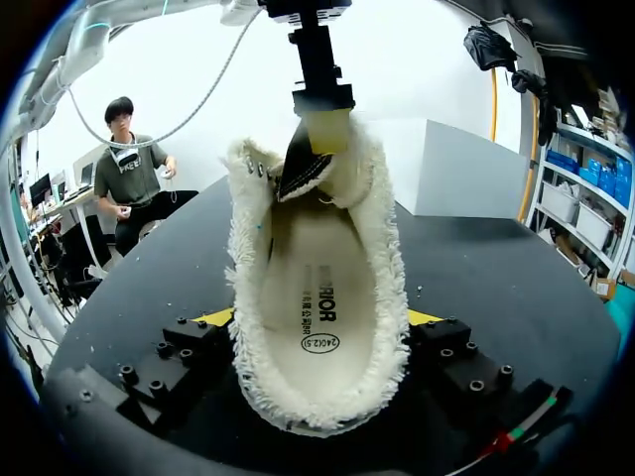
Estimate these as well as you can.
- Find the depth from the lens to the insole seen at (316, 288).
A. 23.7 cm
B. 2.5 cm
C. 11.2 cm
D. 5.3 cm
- C
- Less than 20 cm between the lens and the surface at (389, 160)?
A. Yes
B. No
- B
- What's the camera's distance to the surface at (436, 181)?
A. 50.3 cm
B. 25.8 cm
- B
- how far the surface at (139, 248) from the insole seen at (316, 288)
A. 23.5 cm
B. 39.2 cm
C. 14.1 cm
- A
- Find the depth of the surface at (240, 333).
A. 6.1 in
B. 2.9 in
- B
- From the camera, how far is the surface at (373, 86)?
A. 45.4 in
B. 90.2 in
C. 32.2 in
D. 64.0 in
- A
